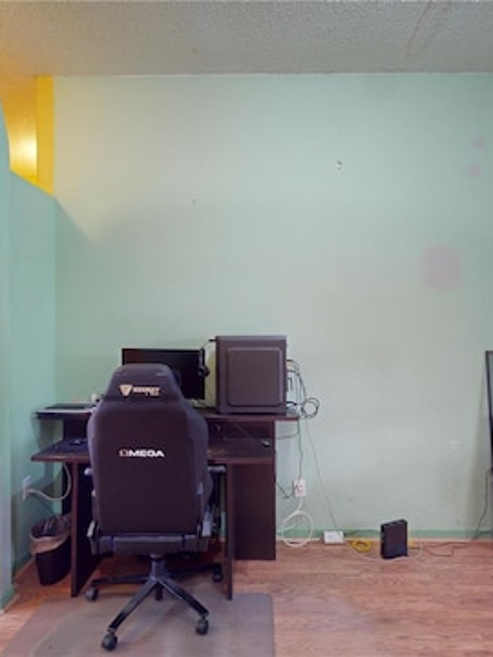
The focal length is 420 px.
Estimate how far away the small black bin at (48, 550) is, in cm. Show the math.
Edges: (50, 515), (52, 584)
Real size ≈ 36.9 cm
Apparent size = √((52 − 50)² + (584 − 515)²) = 69 px
Distance from the camera = focal length × real size ÷ apparent size = 420 × 36.9 ÷ 69 = 224.6 cm
